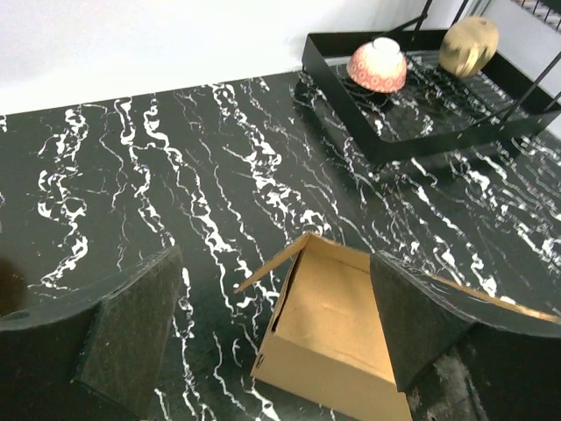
Measured from the camera, the spot at (216,147) is 20 in away.
The 3D distance between the spot at (166,81) and the spot at (216,147) comes to 7 in.
The depth of the spot at (166,81) is 23 in.
The distance separating the spot at (289,25) and the spot at (194,183) is roughly 14 in.
Looking through the camera, the spot at (425,345) is about 4 in away.
